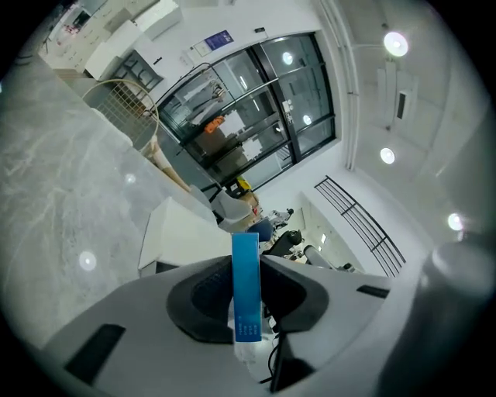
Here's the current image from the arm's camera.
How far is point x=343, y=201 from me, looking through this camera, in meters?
The distance between the lens and point x=343, y=201 is 3.454 m.

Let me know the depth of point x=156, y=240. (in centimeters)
In camera coordinates, point x=156, y=240 has a depth of 18.2 cm.

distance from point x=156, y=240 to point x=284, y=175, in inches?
The distance from point x=156, y=240 to point x=284, y=175 is 153.6 in.

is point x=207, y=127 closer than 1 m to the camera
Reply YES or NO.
NO

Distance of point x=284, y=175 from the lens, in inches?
Measured from the camera, point x=284, y=175 is 145.6 in away.

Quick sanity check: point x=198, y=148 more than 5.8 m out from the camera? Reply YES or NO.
NO

